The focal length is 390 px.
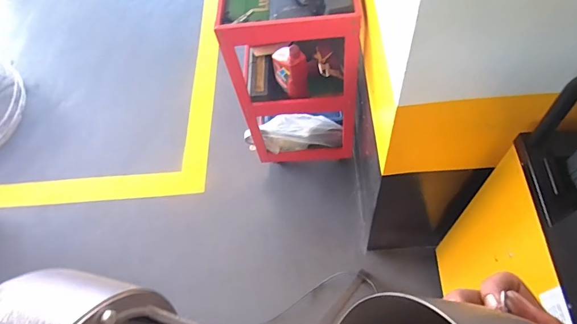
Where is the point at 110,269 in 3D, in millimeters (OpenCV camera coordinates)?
(-660, 399, 1438)

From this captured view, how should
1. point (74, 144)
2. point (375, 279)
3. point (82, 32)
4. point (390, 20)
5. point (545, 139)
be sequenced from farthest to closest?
point (82, 32)
point (74, 144)
point (375, 279)
point (390, 20)
point (545, 139)

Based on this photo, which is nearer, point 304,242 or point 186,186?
point 304,242

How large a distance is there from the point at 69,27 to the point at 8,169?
87.0 centimetres

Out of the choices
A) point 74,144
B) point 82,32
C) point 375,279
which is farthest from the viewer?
point 82,32

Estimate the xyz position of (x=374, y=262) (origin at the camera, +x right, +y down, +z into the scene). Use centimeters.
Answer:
(29.4, 34.4, 132.3)

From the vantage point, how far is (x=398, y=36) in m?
0.66

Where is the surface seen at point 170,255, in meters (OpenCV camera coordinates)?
(-0.446, 0.353, 1.467)

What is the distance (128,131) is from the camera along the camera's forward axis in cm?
186.6

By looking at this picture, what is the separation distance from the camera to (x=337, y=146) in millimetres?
1397

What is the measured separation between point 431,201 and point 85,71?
1.70 metres

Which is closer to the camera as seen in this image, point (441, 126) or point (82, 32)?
point (441, 126)

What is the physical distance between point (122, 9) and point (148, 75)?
518mm

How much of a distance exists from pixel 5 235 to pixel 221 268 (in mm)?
846

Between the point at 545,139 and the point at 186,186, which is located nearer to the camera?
the point at 545,139

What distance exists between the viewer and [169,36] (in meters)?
1.98

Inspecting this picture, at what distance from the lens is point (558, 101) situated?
22.18 inches

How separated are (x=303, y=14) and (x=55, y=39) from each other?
5.653 ft

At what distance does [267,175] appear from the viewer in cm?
149.5

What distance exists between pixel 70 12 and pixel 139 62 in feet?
2.01

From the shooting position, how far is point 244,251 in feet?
4.67

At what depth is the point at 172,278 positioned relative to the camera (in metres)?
1.43

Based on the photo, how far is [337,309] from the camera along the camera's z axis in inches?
41.88
